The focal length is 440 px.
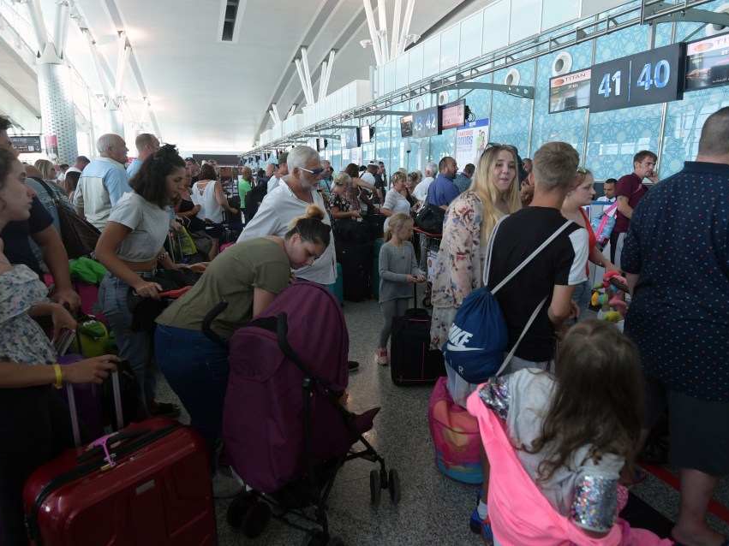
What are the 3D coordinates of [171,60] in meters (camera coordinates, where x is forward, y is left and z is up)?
(23.18, 10.29, 11.35)

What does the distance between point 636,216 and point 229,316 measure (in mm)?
1883

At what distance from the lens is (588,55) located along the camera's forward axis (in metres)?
7.91

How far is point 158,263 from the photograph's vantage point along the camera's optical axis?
9.16 feet

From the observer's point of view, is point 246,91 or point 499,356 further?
point 246,91

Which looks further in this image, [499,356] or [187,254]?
[187,254]

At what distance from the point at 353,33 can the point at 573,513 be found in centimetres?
2167

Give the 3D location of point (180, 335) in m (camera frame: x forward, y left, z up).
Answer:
(1.95, 0.83, -0.28)

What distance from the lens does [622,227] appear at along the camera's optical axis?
5587mm

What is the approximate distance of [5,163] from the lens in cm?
135

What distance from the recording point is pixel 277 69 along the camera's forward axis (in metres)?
25.0

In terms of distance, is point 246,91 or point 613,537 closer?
point 613,537

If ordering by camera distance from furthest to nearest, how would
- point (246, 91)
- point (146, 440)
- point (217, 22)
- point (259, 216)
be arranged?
point (246, 91), point (217, 22), point (259, 216), point (146, 440)

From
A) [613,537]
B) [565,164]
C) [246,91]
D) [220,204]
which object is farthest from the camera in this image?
[246,91]

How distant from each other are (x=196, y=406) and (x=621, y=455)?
171cm

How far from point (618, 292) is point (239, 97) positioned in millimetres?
34824

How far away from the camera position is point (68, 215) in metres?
3.08

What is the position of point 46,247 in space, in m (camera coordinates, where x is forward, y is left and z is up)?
(2.18, 1.61, 0.13)

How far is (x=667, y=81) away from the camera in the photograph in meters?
4.86

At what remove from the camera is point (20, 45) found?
748 inches

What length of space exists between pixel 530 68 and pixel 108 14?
1657cm

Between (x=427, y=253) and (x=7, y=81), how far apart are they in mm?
31000

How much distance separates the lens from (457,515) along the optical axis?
216 centimetres
